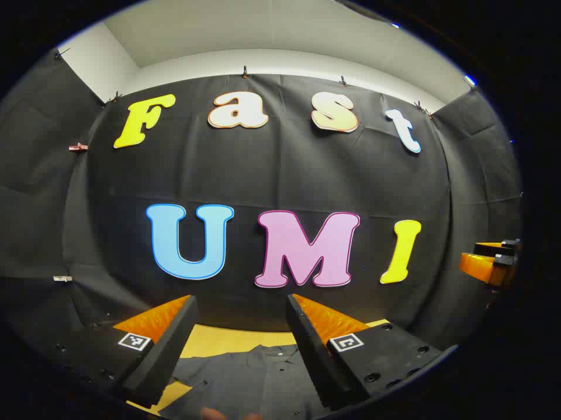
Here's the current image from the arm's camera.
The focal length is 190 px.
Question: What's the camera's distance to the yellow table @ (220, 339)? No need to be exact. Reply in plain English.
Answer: Along the camera's viewing axis, the yellow table @ (220, 339) is 0.57 meters out.

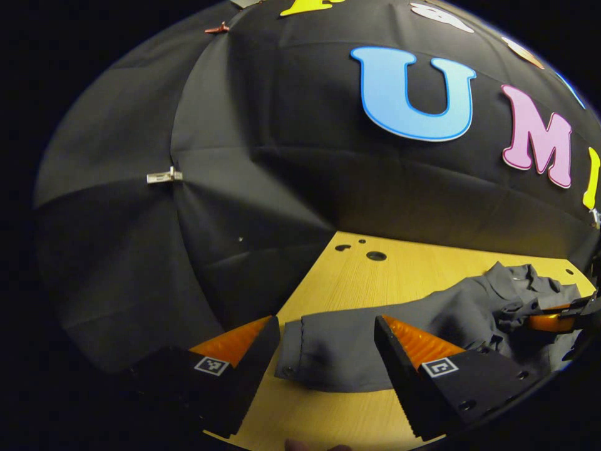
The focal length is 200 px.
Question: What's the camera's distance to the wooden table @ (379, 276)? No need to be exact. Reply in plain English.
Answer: Along the camera's viewing axis, the wooden table @ (379, 276) is 0.40 meters out.

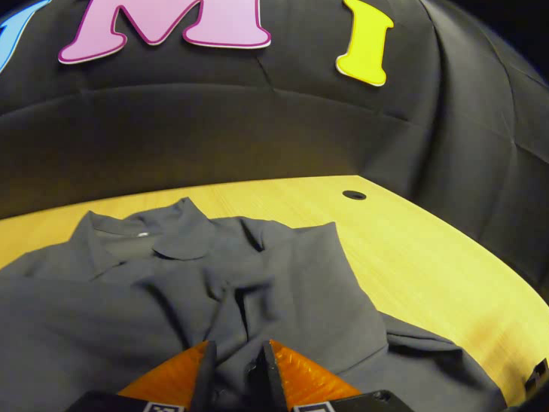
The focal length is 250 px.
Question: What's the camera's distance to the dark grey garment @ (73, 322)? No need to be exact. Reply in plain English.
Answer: Along the camera's viewing axis, the dark grey garment @ (73, 322) is 0.13 meters out.

